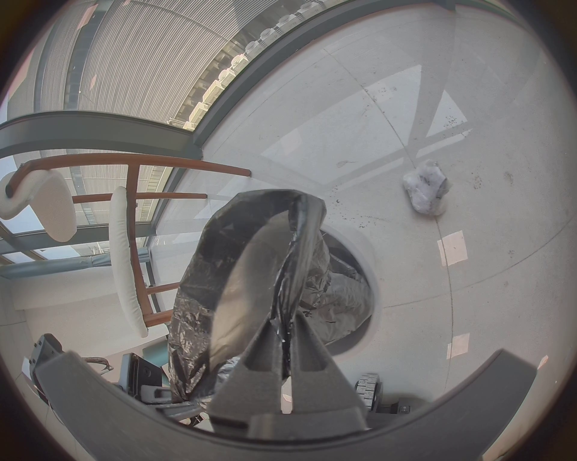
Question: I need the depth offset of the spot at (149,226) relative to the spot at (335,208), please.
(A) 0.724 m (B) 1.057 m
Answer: (B) 1.057 m

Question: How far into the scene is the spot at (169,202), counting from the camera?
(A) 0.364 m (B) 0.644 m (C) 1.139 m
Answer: (C) 1.139 m

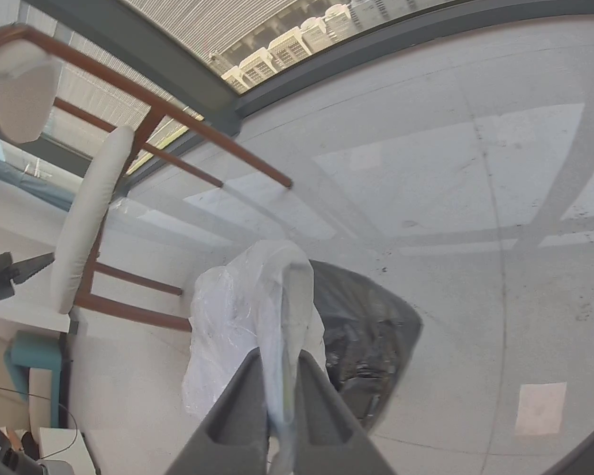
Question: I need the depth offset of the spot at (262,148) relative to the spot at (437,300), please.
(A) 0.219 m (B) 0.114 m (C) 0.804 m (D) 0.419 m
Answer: (D) 0.419 m

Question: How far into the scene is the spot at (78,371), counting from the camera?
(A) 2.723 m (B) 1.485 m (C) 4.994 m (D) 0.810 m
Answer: (B) 1.485 m

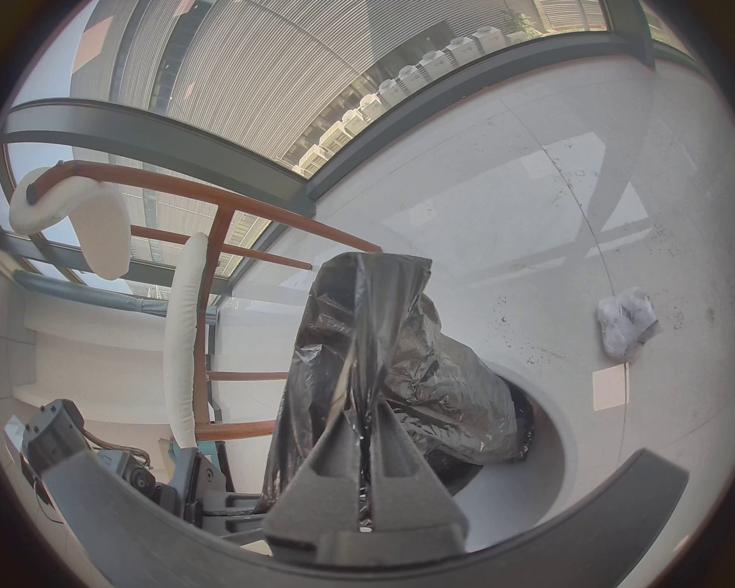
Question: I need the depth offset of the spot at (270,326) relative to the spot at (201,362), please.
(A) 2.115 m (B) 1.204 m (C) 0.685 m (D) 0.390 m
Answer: (C) 0.685 m

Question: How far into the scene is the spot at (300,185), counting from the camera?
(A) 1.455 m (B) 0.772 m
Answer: (B) 0.772 m

